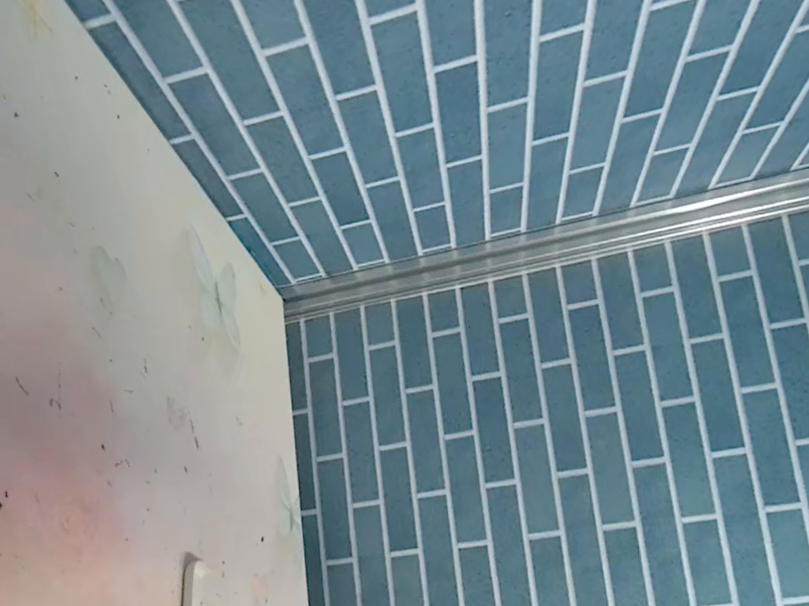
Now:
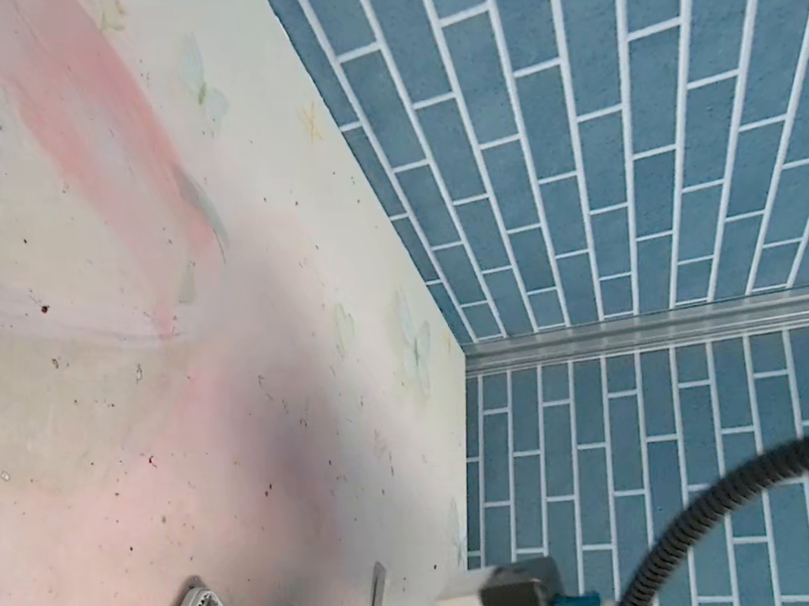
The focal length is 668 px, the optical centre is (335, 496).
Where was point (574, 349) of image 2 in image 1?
[396, 286]
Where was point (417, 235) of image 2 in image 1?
[209, 162]
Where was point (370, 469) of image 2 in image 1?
[164, 445]
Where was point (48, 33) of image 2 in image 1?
out of view
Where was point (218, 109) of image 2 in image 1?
out of view
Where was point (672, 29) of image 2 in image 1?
out of view
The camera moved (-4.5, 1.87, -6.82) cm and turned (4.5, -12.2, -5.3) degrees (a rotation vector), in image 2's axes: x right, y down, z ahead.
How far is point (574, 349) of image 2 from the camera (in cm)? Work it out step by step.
Same point in image 1: (396, 286)
Lens distortion: small, but non-square pixels can throw off triangulation
Estimated depth ≈ 88.4 cm
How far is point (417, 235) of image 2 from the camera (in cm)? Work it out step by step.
Same point in image 1: (209, 162)
Lens distortion: small, but non-square pixels can throw off triangulation
Estimated depth ≈ 72.0 cm
